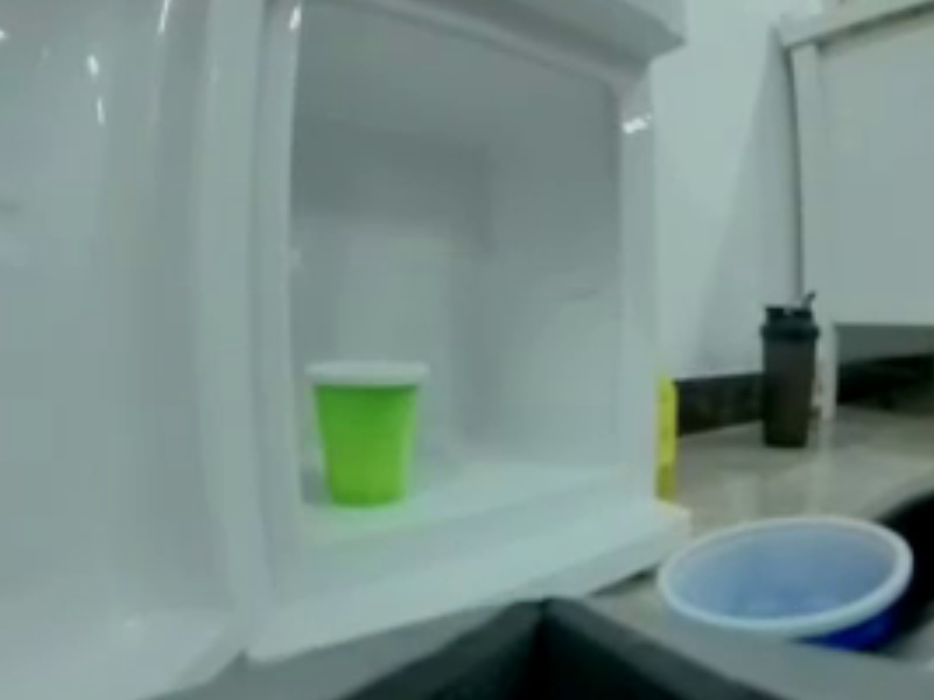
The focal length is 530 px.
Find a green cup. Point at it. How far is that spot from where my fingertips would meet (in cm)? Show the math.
Where the fingertips would meet: pixel (553, 583), depth ≈ 11.0 cm
Green cup: pixel (365, 404), depth ≈ 29.1 cm
Forward = object depth − fingertip depth = 29.1 − 11.0 = 18.1 cm
Right of the fingertips ≈ -9.4 cm
Down from the fingertips ≈ -1.8 cm
Straight-line distance = √(forward² + right² + down²) = √(18.1² + (-9.4)² + (-1.8)²) = 20.5 cm
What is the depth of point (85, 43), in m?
0.148
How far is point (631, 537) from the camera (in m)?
0.344
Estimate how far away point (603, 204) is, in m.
0.377
